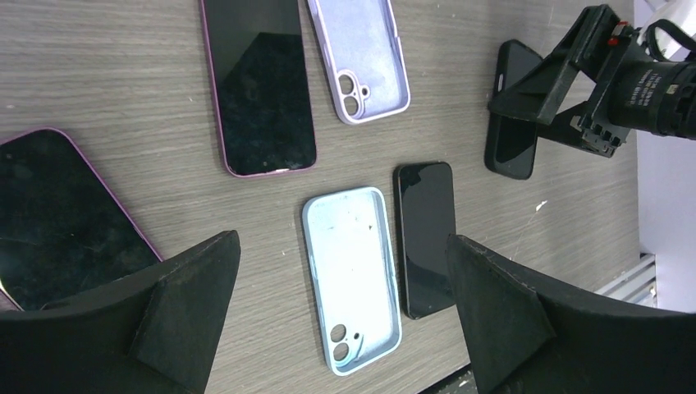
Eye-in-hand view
Are you pointing at the phone case at <344, 217> closely enough that the miss is under 2 in? True or false?

False.

In the direction the gripper is pointing, how far off is the phone case at <344, 217>?

Only counting the approach direction, the phone case at <344, 217> is forward of the fingertip plane by 3.8 in.

